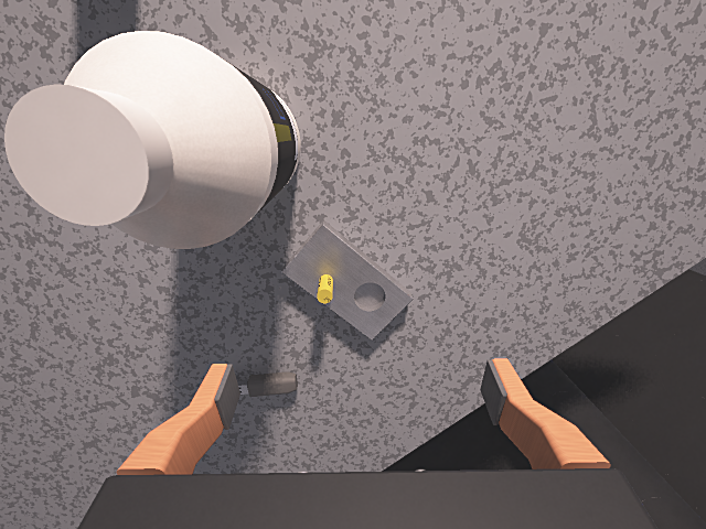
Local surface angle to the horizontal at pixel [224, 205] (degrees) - 53°
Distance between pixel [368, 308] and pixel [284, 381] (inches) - 3.3 inches
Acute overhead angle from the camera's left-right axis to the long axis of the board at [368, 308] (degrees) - 41°
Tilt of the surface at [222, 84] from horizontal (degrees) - 53°
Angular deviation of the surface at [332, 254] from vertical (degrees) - 90°
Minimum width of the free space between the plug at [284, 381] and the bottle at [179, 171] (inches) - 5.0 inches
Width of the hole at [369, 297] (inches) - 0.8 inches
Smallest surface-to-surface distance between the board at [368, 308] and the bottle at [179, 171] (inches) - 1.3 inches
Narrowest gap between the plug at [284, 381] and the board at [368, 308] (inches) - 2.4 inches
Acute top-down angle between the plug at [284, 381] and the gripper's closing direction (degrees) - 3°
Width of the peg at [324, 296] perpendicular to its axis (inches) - 0.4 inches
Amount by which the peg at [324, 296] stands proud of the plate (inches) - 0.9 inches
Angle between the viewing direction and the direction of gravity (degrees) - 20°
